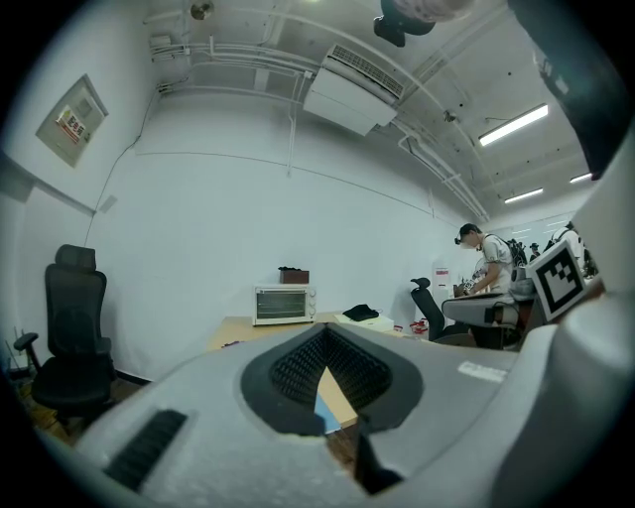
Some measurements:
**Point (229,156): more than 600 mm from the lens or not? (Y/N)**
Y.

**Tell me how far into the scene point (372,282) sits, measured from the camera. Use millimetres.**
1528 mm.

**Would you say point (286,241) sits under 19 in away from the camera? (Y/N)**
N.

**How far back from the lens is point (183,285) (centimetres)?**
86 cm.

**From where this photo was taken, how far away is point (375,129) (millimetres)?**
1635 mm.

